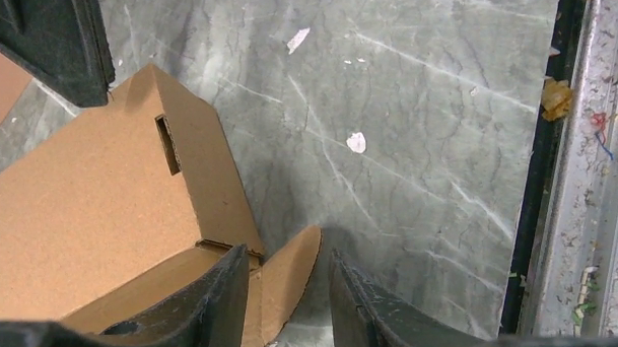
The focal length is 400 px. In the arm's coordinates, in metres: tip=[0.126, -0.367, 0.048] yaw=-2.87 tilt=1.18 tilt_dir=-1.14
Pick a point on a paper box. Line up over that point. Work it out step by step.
Paper box: at (127, 205)
Where the gripper would land: (317, 269)
Gap right in the picture ≈ -0.067 m
Gap up in the picture ≈ 0.024 m
Picture right, in the arm's axes = (cos(yaw), sin(yaw)) = (cos(-2.87), sin(-2.87)) = (-0.963, -0.268)
Picture up, in the arm's axes = (-sin(yaw), cos(yaw)) = (0.268, -0.963)
Move = gap right * picture right + gap up * picture up = -0.067 * (-0.963, -0.268) + 0.024 * (0.268, -0.963) = (0.071, -0.005) m
Target = tip + move = (0.126, -0.367) + (0.071, -0.005) = (0.197, -0.372) m
Length of the move = sqrt(0.071^2 + (-0.005)^2) = 0.071 m
Lined up already (within 0.02 m)? 0.071 >= 0.02, so no
